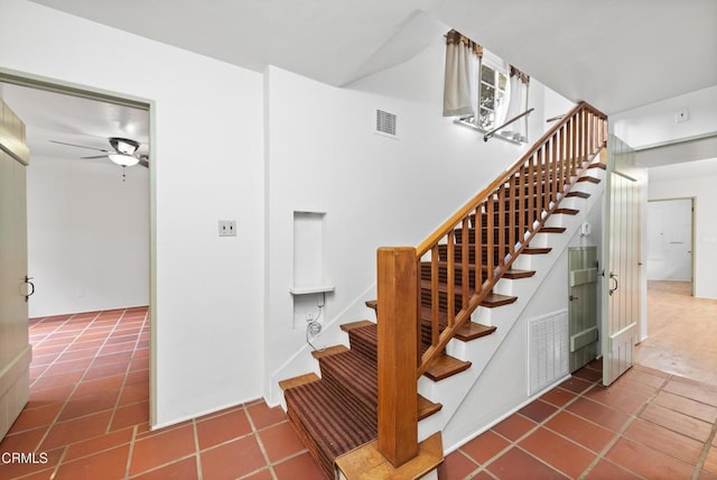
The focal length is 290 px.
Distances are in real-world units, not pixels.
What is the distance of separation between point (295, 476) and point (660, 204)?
1136 centimetres

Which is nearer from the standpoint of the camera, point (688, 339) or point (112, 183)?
point (688, 339)

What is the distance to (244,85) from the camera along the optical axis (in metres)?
2.31

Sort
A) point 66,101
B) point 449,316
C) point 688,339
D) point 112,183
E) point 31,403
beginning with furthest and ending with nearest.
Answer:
point 112,183 > point 688,339 > point 66,101 > point 31,403 > point 449,316

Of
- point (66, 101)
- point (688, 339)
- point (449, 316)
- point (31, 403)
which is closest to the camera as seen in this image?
point (449, 316)

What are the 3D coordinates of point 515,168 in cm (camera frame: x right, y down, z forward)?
(127, -58, 234)

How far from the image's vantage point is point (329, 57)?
7.19ft

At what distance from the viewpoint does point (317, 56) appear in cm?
218

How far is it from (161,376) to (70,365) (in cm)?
188

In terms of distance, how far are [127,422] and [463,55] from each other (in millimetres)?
4531

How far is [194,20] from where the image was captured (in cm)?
183

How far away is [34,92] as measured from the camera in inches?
104

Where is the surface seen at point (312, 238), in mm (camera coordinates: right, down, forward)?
(-412, -15, 2557)

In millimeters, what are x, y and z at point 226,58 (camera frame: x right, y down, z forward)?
(-1005, -1381, 2201)

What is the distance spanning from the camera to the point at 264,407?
2266mm

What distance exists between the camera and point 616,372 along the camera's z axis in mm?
2709

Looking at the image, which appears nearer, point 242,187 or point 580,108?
point 242,187

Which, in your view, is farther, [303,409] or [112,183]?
[112,183]

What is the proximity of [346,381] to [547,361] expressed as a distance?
1797mm

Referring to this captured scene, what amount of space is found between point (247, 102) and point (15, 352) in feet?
8.34

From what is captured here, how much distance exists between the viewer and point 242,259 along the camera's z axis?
91.1 inches

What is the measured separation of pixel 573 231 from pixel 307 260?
2.55 metres

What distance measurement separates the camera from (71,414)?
216 cm
